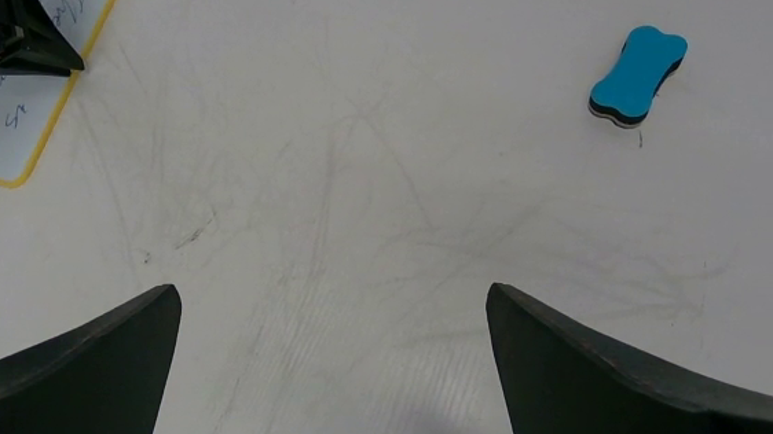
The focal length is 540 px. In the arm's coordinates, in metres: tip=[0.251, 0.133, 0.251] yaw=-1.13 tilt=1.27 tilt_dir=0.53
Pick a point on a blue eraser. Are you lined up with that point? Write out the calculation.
Blue eraser: pixel (636, 73)
Where the gripper would land if it went straight down: (431, 385)
Offset right in the picture ≈ 0.159 m
Offset up in the picture ≈ 0.207 m
Picture right, in the arm's axes = (cos(yaw), sin(yaw)) = (cos(-1.13), sin(-1.13)) = (0.427, -0.904)
Picture up, in the arm's axes = (-sin(yaw), cos(yaw)) = (0.904, 0.427)
Move = offset right × picture right + offset up × picture up = 0.159 × (0.427, -0.904) + 0.207 × (0.904, 0.427) = (0.255, -0.055) m
New position = tip + move = (0.251, 0.133) + (0.255, -0.055) = (0.506, 0.078) m
Length of the move = √(0.255² + (-0.055)²) = 0.261 m
Lined up (within 0.02 m)? 0.261 ≥ 0.02, so no
